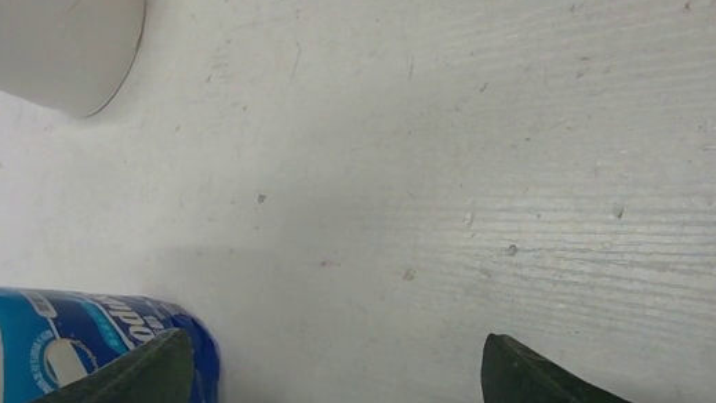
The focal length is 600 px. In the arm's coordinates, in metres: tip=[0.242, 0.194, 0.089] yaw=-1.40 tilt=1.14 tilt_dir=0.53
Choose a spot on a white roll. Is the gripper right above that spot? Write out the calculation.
White roll: pixel (17, 8)
Where the gripper would land: (483, 347)
Error right in the image ≈ -0.228 m
Error up in the image ≈ 0.181 m
Image right, in the arm's axes = (cos(yaw), sin(yaw)) = (cos(-1.40), sin(-1.40)) = (0.170, -0.985)
Image up, in the arm's axes = (-sin(yaw), cos(yaw)) = (0.985, 0.170)
Move = error right × image right + error up × image up = -0.228 × (0.170, -0.985) + 0.181 × (0.985, 0.170) = (0.140, 0.255) m
New position = tip + move = (0.242, 0.194) + (0.140, 0.255) = (0.382, 0.449) m
Distance to move = √(0.140² + 0.255²) = 0.291 m
Lined up (within 0.02 m)? 0.291 ≥ 0.02, so no
